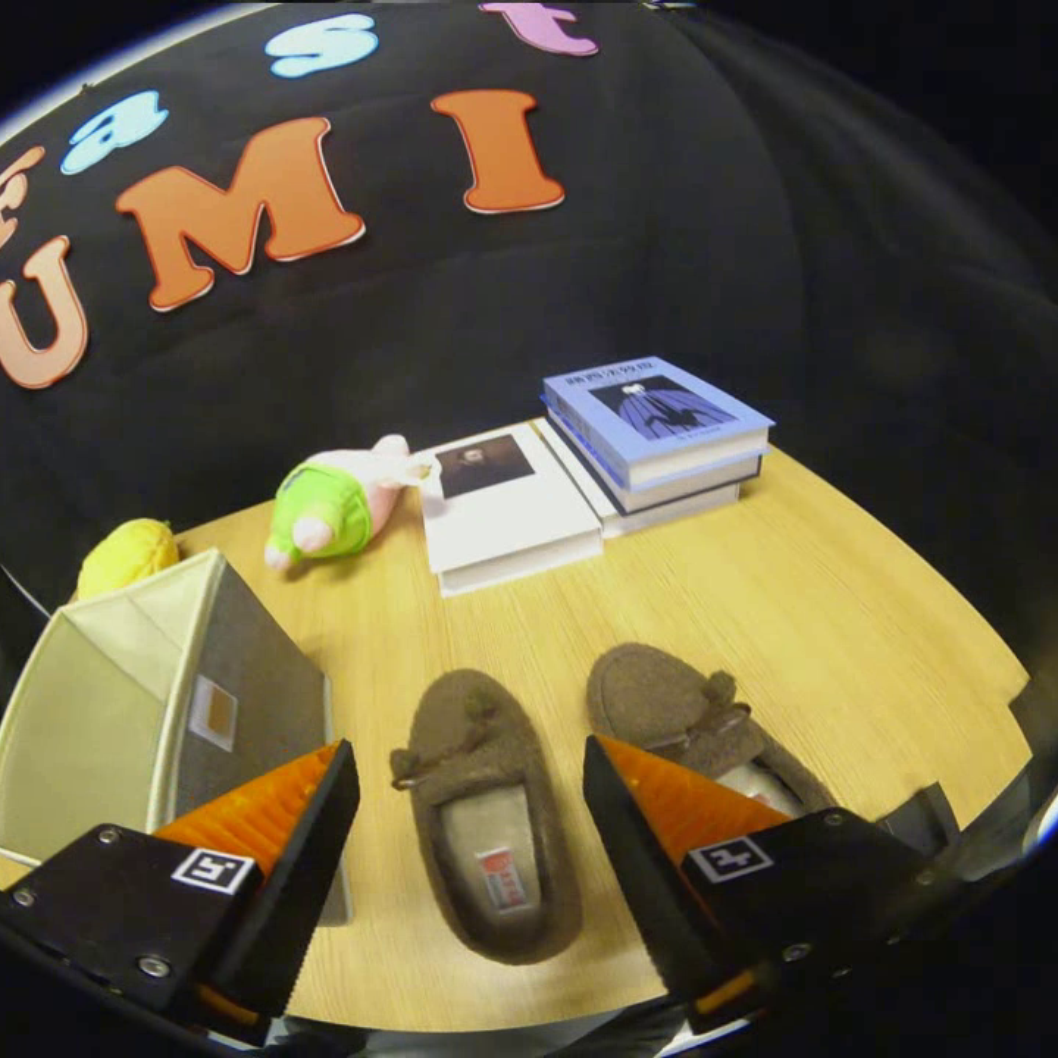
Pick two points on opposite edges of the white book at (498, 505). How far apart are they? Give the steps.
Real size ≈ 15.7 cm
Opposite edges: (425, 527), (572, 484)
Size in the image = √((572 − 425)² + (527 − 484)²) = 153 px
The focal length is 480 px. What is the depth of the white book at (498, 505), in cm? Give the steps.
Distance = focal length × real size / size in the image = 480 × 15.7 / 153 = 49.3 cm
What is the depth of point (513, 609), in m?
0.40
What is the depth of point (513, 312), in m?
0.66
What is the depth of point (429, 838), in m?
0.20
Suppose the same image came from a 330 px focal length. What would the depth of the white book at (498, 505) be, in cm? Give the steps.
Distance = focal length × real size / size in the image = 330 × 15.7 / 153 = 33.9 cm
